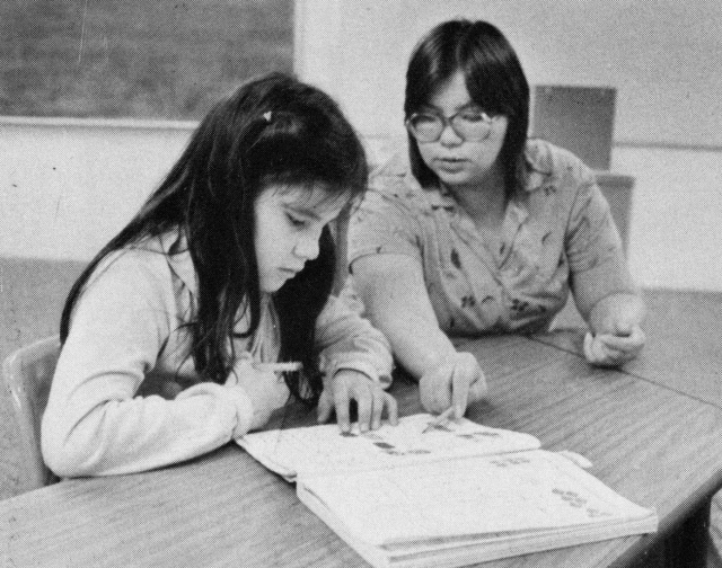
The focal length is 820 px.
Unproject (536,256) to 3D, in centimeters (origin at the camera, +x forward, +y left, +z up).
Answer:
(170, -36, 6)

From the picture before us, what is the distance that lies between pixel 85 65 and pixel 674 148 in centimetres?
309

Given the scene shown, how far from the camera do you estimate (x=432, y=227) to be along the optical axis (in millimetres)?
1668

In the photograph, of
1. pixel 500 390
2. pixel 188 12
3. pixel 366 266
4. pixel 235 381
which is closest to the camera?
pixel 235 381

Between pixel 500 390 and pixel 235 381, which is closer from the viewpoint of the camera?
pixel 235 381

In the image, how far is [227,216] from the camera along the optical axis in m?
1.12

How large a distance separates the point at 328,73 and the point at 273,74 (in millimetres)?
3168

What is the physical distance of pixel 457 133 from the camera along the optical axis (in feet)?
5.06

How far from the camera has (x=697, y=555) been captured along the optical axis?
1.28 metres

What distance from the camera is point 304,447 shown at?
3.28 feet

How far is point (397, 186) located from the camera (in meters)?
1.69

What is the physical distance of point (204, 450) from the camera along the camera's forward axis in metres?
0.97

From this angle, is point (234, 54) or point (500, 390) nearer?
point (500, 390)

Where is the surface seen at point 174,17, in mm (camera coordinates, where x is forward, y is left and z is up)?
(4070, 927, 1325)

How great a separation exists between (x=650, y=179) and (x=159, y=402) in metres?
3.89

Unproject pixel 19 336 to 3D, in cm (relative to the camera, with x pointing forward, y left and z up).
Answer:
(322, 134, -21)

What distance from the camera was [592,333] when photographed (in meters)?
1.61

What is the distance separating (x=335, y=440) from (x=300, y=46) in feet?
11.6

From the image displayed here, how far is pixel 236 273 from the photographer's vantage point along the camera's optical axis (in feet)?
3.75

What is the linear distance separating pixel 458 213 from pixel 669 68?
302 cm

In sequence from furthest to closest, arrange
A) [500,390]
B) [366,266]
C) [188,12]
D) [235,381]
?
[188,12] > [366,266] > [500,390] > [235,381]

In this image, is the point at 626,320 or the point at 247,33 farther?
the point at 247,33

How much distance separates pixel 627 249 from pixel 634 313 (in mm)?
2646
